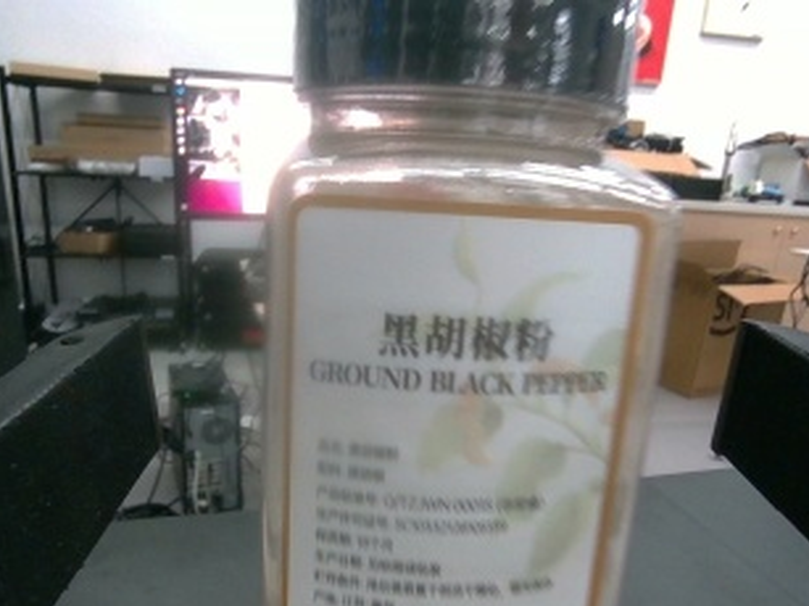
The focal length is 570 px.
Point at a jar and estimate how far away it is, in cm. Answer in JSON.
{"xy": [473, 243], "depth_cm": 8.5}
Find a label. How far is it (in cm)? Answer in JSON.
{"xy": [465, 306], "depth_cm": 8.6}
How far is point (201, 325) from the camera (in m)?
2.62
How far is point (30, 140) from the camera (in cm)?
265.0
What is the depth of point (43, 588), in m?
0.07
